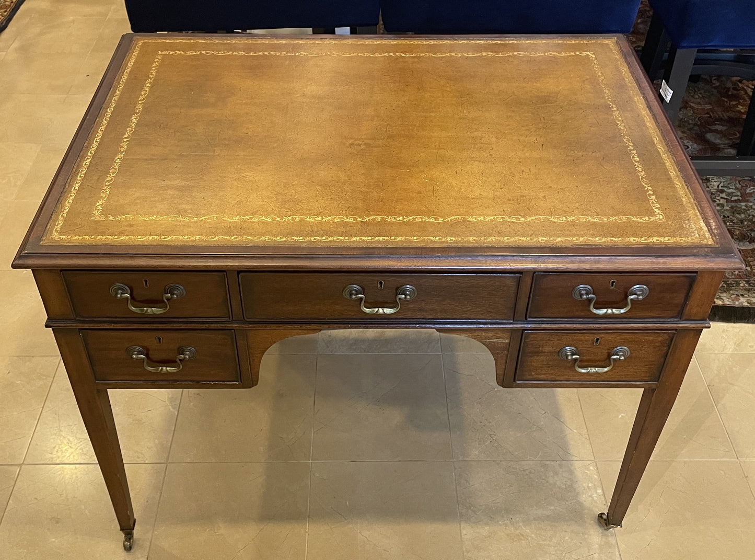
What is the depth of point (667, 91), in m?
2.184
